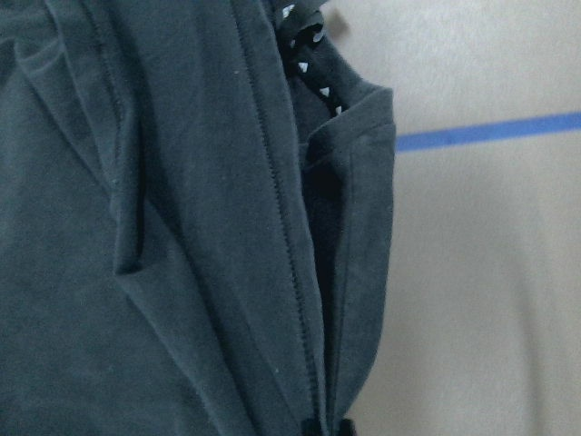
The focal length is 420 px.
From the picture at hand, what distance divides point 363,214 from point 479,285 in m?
0.103

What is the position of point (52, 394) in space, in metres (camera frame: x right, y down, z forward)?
(-0.128, 0.095, 0.223)

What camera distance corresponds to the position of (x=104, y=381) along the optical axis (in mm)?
220

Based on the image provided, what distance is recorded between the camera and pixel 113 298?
8.80 inches

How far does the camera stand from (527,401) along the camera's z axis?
0.218 meters

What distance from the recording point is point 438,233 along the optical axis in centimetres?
23.3

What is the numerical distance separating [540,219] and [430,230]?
58mm

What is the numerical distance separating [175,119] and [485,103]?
0.168 metres

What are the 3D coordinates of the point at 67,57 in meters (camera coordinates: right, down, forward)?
(-0.117, -0.083, 0.218)

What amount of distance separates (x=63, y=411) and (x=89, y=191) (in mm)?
118

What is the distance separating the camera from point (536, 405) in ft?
0.715

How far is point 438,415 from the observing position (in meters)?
0.224

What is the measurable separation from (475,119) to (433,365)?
13.8 cm

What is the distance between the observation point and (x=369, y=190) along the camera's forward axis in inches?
6.64

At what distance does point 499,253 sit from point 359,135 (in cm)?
11.4

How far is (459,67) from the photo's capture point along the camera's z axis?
0.239 metres

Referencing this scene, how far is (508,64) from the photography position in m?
0.236

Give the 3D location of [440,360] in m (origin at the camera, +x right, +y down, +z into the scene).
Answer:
(0.080, 0.077, 0.226)
